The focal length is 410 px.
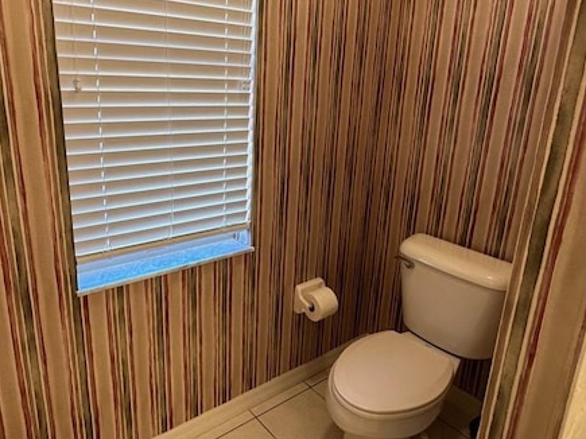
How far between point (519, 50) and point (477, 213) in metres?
0.62

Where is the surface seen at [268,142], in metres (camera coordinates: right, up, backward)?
(-0.10, 0.30, -1.56)

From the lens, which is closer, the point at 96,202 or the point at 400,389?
the point at 96,202

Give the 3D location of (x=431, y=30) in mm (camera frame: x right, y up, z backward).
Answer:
(571, 791, -1734)

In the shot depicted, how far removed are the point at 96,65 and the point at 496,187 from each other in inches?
58.6

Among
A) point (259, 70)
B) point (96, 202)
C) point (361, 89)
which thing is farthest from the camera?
point (361, 89)

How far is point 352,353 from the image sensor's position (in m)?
1.60

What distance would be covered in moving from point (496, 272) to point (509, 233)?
0.19 meters

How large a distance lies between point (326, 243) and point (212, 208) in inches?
24.8

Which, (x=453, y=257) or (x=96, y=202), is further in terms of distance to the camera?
(x=453, y=257)

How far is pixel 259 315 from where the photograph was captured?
1759 millimetres

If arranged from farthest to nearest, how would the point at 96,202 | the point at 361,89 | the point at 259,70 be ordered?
1. the point at 361,89
2. the point at 259,70
3. the point at 96,202

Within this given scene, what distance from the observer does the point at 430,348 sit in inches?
66.3

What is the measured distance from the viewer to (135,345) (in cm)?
142

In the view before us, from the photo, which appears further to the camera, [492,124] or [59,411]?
[492,124]

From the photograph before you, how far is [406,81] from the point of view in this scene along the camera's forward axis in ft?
6.09

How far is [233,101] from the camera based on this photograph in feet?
4.69

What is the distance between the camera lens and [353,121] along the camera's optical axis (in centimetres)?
185

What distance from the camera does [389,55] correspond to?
186 cm

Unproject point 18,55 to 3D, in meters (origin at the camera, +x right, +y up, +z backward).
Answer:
(-0.70, 0.42, -0.97)

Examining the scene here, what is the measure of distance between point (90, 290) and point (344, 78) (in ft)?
4.16

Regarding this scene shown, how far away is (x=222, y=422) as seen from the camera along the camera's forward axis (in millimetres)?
1775

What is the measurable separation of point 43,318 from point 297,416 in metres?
1.15
